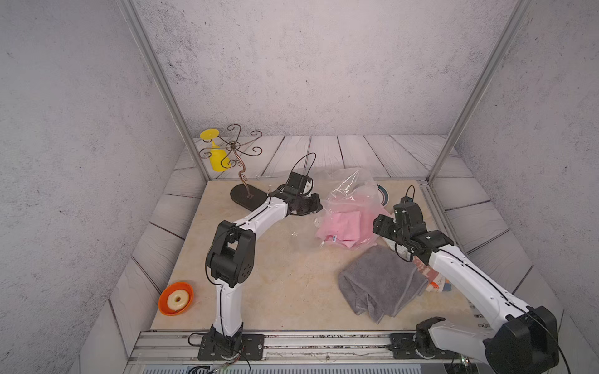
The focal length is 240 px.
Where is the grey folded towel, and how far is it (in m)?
(379, 283), 0.834 m
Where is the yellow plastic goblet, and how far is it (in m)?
(218, 157), 0.981 m
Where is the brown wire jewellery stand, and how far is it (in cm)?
(233, 145), 92.0 cm
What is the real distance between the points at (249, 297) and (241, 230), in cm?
41.8
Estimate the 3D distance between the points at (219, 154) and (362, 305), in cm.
80.1
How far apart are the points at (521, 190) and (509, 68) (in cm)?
41.1
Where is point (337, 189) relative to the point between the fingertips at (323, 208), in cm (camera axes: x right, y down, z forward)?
6.4, -7.7, 3.9
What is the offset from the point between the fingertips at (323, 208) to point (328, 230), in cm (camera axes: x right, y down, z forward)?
2.9, 10.1, 6.6
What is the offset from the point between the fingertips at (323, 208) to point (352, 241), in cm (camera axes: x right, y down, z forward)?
10.8, 12.6, -4.3
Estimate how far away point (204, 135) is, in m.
0.940
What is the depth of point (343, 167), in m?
1.220
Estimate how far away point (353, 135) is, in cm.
108.3
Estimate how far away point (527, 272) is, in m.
0.732
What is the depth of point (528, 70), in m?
0.718
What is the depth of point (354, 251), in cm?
96.2
